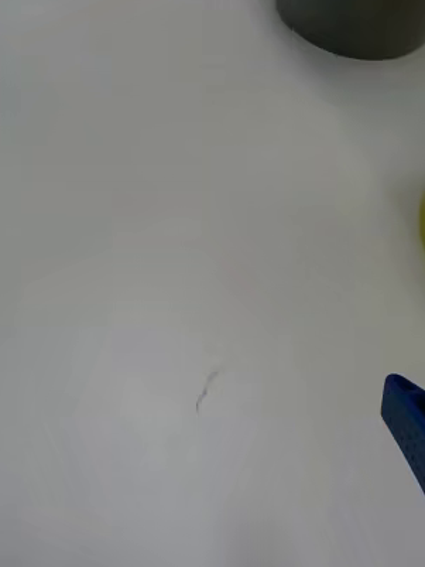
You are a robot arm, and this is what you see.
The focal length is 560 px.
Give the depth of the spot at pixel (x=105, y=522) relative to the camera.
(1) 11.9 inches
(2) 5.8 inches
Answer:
(1)
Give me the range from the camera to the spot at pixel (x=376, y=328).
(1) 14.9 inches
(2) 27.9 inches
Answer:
(1)
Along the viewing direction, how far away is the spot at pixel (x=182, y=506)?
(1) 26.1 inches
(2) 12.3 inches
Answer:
(2)
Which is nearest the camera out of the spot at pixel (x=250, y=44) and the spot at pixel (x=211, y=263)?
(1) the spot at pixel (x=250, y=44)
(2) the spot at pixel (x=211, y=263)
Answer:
(2)
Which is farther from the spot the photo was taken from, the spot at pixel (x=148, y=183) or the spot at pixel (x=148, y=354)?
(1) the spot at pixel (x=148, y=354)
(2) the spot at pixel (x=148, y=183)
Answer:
(2)
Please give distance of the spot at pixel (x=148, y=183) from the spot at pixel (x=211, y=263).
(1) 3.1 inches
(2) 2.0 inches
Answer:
(1)
